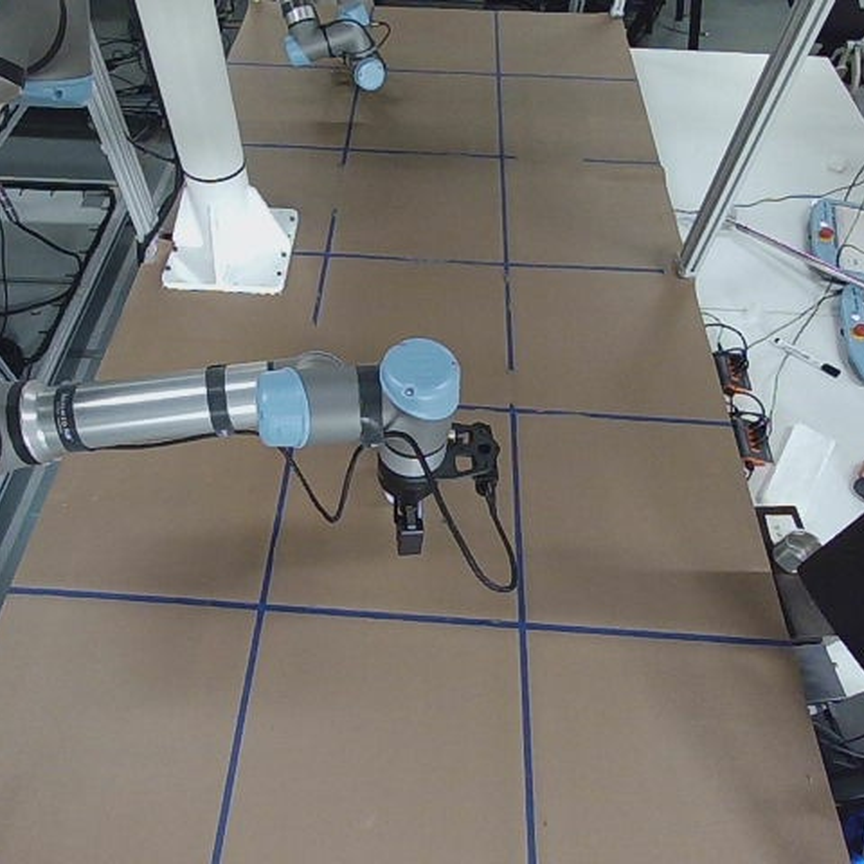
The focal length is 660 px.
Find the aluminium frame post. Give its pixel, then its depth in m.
(794, 42), 1.029 m
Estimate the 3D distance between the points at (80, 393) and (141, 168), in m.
0.786
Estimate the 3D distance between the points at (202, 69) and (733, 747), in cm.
130.6
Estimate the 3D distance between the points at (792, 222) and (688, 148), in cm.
37.8
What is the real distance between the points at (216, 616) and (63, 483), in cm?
37.7
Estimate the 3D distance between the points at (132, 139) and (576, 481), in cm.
106.4
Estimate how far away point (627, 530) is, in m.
1.101
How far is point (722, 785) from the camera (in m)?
0.886
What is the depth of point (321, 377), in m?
0.628
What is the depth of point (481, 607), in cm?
102.6
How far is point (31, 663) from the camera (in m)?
0.977
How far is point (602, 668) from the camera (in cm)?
97.2
